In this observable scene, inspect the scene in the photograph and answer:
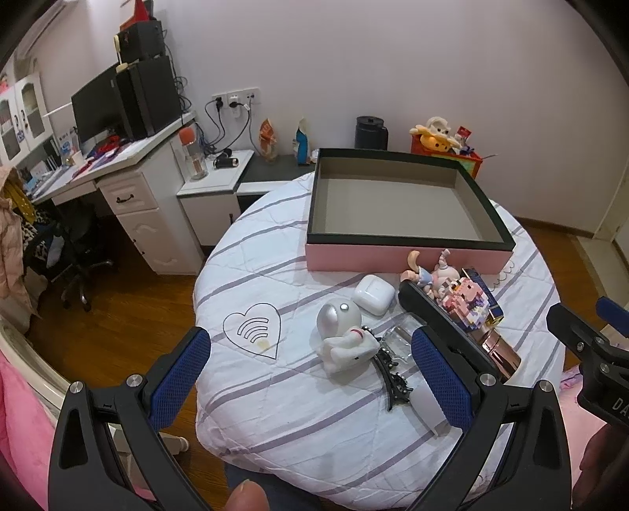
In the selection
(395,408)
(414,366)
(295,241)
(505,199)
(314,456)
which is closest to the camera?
(314,456)

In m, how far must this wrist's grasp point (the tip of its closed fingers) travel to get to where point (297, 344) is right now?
0.118

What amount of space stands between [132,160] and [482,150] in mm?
1727

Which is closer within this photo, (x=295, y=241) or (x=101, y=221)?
(x=295, y=241)

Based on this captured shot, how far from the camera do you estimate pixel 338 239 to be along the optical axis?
0.260m

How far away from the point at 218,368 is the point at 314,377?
0.323ft

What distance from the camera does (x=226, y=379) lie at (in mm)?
212

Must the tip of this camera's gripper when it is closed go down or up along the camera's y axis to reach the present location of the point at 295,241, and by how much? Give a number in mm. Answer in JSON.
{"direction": "up", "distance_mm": 58}

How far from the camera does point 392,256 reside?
0.882ft

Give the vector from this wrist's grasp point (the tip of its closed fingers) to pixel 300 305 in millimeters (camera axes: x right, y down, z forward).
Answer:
(-9, 18, 136)

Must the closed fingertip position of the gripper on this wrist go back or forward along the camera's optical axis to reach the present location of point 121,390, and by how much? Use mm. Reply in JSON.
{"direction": "back", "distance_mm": 76}

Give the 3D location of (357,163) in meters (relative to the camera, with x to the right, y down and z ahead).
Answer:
(0.091, -0.175, 0.418)

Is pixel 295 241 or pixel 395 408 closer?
pixel 395 408

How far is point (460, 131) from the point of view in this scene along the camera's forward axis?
951 mm

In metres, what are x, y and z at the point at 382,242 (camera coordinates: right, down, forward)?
(0.081, -0.017, 0.256)

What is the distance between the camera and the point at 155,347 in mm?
948

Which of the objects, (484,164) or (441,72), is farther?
(484,164)

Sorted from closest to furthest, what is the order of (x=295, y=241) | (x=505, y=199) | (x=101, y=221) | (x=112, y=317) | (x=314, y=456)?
(x=314, y=456) → (x=295, y=241) → (x=112, y=317) → (x=505, y=199) → (x=101, y=221)

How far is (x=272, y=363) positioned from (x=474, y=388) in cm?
19.8

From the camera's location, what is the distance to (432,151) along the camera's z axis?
89.1 cm

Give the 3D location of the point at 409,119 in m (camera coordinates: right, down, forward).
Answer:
(0.509, -0.700, 1.004)

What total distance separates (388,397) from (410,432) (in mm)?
44

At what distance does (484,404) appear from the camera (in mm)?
50

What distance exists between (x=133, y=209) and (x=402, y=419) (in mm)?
1142

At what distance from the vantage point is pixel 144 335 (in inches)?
38.93

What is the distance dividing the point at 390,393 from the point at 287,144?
1230 millimetres

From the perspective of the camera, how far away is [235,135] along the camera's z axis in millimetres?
1130
